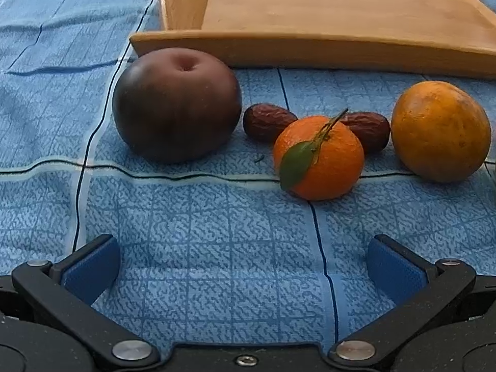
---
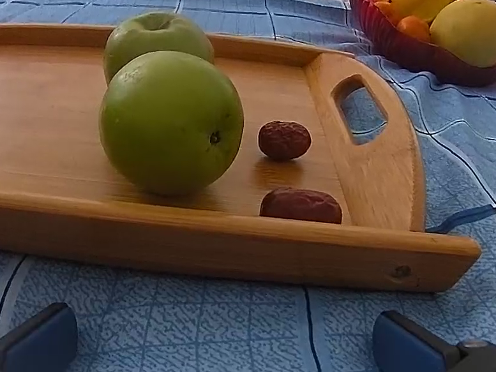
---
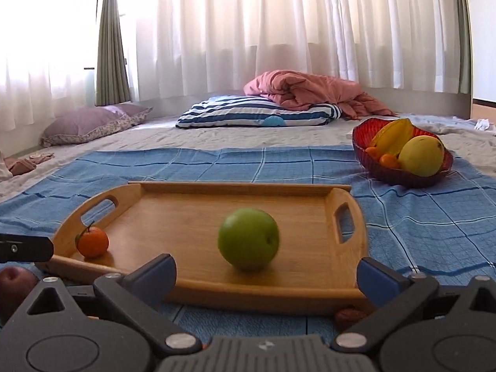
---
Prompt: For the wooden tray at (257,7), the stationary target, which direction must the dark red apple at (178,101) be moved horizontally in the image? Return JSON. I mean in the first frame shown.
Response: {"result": "right"}

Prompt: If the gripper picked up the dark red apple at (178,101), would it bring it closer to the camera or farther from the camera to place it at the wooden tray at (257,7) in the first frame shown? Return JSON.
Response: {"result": "farther"}

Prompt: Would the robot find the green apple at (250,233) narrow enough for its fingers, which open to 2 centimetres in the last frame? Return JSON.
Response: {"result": false}

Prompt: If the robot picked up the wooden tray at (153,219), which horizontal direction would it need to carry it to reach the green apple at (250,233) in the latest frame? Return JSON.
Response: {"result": "right"}

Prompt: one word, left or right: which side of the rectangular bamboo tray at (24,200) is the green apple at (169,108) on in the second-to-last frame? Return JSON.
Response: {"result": "right"}

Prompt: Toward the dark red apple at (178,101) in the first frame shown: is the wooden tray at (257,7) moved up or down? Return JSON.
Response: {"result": "down"}

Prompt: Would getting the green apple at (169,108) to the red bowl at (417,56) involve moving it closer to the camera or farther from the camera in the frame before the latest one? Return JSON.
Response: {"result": "farther"}

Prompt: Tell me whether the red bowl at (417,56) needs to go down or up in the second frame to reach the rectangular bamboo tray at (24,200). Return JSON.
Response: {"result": "down"}

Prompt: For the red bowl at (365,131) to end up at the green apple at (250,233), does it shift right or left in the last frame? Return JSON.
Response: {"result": "left"}

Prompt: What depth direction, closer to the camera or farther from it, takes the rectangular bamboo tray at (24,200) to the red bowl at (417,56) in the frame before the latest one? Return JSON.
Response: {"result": "farther"}

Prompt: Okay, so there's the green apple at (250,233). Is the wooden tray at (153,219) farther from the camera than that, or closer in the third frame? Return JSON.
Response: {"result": "farther"}

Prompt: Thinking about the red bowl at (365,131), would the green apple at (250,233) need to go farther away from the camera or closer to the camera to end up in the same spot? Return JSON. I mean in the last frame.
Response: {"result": "farther"}

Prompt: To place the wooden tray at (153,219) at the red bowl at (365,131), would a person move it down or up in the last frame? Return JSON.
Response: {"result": "up"}

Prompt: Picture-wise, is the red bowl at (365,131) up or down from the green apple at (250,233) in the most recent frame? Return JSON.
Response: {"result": "up"}

